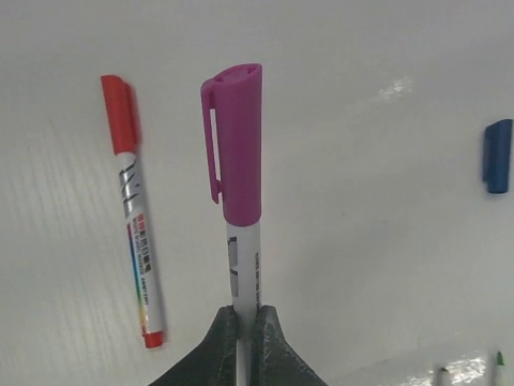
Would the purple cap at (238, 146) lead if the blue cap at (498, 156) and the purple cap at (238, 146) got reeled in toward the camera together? Yes.
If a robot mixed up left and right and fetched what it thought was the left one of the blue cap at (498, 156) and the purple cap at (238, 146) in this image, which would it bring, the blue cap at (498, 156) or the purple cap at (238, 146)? The blue cap.
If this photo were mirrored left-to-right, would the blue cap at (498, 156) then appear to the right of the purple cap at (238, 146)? No.
